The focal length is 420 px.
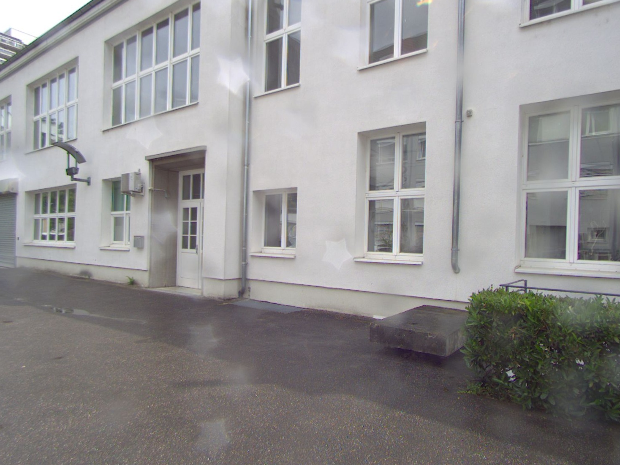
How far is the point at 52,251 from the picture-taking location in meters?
15.0

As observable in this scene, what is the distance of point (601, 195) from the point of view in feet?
39.2

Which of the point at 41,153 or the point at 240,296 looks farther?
the point at 41,153

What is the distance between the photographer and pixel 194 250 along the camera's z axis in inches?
452

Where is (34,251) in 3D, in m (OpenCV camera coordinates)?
(-10.98, 0.73, 15.95)

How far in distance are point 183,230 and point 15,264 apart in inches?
382

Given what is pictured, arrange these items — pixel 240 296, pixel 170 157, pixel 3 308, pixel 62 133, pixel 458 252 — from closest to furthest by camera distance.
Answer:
pixel 458 252 < pixel 3 308 < pixel 240 296 < pixel 170 157 < pixel 62 133

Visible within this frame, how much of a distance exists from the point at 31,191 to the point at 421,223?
16864 mm

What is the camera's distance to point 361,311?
806 cm

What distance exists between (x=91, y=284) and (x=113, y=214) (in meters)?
2.83

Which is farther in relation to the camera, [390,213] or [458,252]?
[390,213]

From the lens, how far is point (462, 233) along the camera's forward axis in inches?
275

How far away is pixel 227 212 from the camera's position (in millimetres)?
9669

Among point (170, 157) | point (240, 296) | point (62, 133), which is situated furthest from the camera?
point (62, 133)

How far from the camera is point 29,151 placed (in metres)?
16.4

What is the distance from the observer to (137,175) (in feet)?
37.0

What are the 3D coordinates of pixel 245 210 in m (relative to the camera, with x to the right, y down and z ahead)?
(-1.54, -0.50, 9.83)

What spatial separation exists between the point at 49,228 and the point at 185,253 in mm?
8168

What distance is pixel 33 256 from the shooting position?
632 inches

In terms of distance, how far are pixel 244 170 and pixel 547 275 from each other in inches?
253

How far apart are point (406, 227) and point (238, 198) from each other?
415 cm

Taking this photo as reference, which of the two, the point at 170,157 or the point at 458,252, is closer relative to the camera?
the point at 458,252

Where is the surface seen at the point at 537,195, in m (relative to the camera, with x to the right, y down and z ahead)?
(4.93, -0.77, 9.36)
